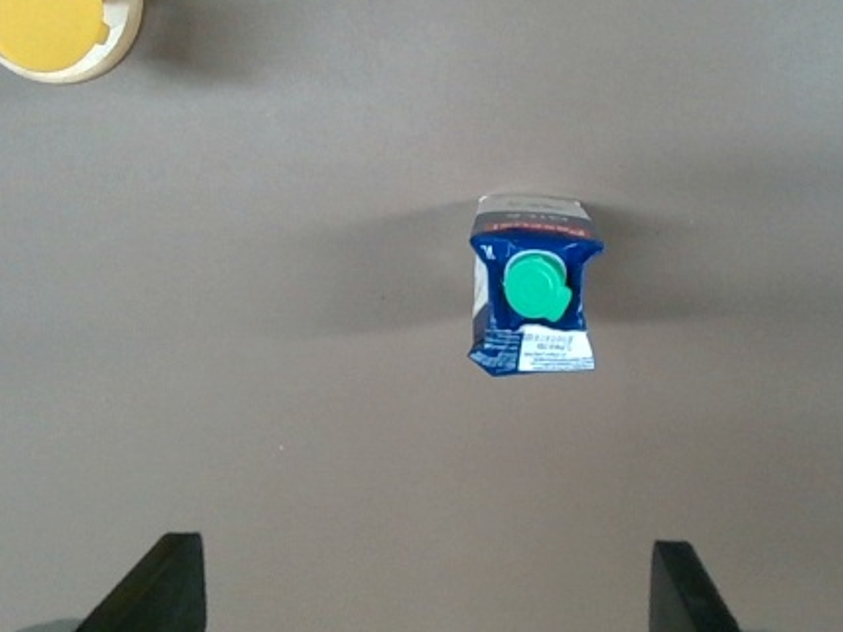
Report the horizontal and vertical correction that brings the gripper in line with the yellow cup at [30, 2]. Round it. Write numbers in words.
Left by twenty-three centimetres, then up by twenty centimetres.
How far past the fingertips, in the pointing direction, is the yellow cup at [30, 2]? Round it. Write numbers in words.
Twenty-six centimetres.
